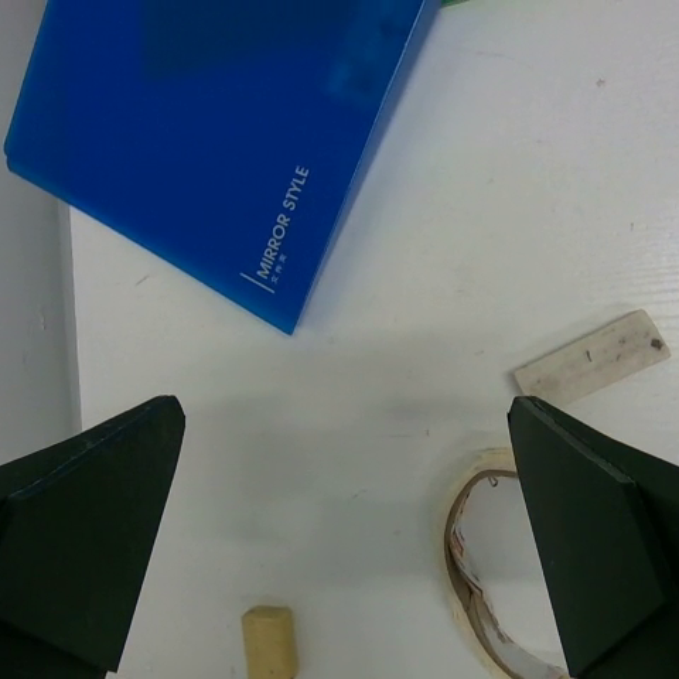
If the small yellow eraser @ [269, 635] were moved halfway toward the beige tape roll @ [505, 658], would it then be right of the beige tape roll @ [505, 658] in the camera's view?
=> no
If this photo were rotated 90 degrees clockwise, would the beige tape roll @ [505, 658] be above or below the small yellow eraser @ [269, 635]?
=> below
